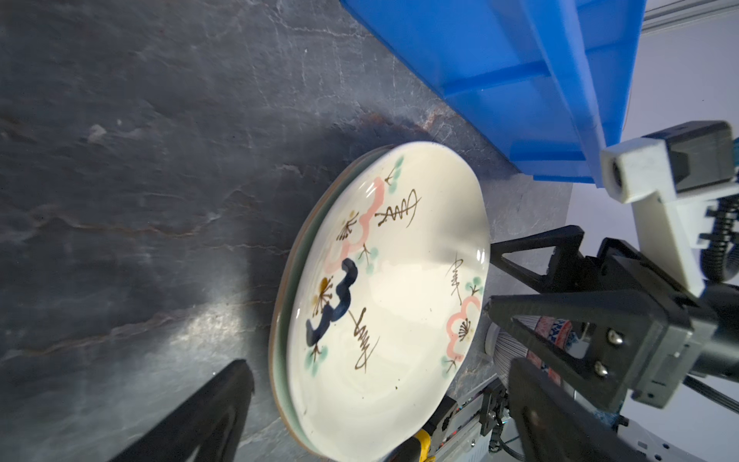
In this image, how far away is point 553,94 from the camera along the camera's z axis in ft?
0.553

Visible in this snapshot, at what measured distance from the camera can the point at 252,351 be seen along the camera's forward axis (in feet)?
0.449

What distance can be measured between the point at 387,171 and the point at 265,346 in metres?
0.112

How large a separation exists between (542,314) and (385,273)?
9.8cm

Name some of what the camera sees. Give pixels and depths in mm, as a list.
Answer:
- pale green plate (281, 339): 117 mm

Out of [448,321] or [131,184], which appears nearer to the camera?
[131,184]

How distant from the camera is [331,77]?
0.482ft

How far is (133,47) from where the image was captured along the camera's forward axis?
0.092 metres

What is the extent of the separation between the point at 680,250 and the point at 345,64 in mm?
219

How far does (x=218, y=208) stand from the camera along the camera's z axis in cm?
11.7

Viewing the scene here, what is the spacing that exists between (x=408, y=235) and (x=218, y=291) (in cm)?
11.8

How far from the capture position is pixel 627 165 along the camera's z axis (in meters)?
0.152

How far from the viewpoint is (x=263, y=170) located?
0.421ft

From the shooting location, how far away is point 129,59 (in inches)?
3.62

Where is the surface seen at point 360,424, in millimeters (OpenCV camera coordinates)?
(-9, 116, 164)

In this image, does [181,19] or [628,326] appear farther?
[628,326]

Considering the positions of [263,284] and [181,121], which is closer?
[181,121]

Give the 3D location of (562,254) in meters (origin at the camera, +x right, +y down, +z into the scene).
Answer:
(0.166, 0.023, 0.230)
